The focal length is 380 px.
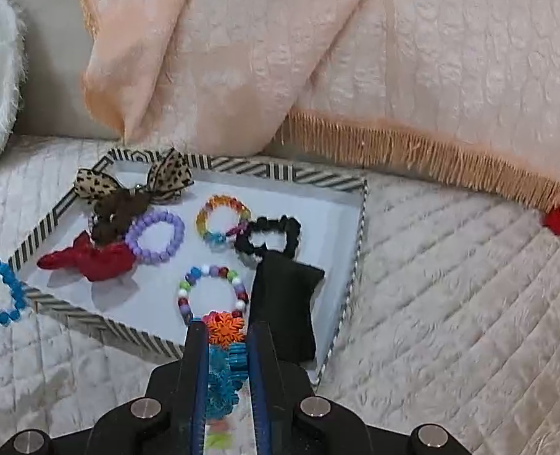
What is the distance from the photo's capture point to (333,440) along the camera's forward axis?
0.068 metres

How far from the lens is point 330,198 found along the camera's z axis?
41.9 centimetres

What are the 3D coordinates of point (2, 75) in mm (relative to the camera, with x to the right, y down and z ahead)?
(-439, -256, 461)

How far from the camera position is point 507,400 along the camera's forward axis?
0.822 feet

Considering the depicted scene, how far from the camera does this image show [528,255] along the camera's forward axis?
366mm

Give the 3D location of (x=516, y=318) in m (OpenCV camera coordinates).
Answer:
(0.230, 0.083, 0.307)

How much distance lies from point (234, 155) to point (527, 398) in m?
0.430

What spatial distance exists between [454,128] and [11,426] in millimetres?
528

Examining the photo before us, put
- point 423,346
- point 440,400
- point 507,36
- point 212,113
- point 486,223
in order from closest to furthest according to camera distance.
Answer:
point 440,400 → point 423,346 → point 507,36 → point 486,223 → point 212,113

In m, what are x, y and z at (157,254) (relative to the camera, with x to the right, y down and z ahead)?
(-0.120, 0.027, 0.363)

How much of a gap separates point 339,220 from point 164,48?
30.4 cm

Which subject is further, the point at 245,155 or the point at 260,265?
the point at 245,155

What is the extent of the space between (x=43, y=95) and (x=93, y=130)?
0.442ft

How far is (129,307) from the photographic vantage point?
0.325 meters

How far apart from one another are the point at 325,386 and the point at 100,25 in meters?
0.527

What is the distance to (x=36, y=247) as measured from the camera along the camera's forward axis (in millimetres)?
359

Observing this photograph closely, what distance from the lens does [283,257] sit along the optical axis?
328 mm

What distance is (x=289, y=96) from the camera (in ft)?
1.333

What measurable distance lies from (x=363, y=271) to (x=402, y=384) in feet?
0.380

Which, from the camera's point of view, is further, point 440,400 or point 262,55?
point 262,55

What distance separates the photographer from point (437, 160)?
420mm

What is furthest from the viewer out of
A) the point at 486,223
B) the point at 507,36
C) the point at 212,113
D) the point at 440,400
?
the point at 212,113

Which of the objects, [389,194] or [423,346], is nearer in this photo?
[423,346]
